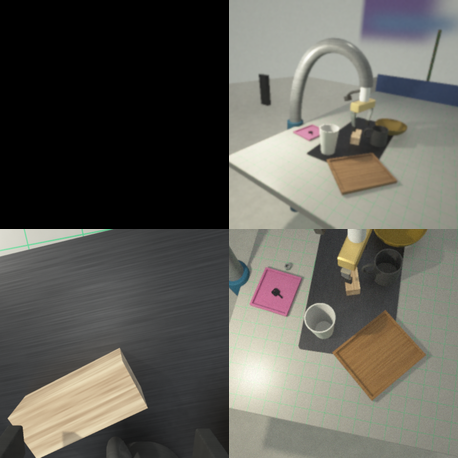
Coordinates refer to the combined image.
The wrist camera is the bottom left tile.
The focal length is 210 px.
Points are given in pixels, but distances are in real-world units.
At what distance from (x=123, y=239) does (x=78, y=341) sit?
8.9 cm

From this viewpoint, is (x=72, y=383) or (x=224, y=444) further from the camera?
(x=224, y=444)

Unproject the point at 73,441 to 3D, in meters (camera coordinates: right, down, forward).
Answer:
(-0.032, 0.076, 0.166)

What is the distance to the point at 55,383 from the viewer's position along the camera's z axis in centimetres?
18.3

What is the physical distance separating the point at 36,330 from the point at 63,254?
0.065 m

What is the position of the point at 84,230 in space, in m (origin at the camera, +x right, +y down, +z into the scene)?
(-0.023, -0.087, 0.164)

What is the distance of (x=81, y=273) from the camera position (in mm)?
170

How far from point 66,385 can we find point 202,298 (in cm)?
13.0

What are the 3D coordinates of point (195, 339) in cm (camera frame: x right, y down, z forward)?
(6.9, -0.4, 18.6)

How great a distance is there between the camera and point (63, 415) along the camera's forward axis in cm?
16.0

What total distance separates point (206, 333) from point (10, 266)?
0.170 metres

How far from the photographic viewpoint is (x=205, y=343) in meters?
0.187

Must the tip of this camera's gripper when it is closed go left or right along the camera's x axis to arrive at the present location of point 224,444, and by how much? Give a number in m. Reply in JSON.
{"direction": "right", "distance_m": 0.111}

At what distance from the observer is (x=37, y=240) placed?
0.165 m

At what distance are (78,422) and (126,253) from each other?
136 millimetres

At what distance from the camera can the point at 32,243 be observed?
0.543 ft

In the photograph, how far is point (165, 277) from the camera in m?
0.173

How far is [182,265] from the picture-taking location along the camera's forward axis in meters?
0.171

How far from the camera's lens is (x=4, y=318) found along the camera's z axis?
0.177m

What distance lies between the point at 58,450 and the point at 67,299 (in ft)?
0.483

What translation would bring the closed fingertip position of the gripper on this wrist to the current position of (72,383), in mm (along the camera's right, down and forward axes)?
(-27, -33, 22)
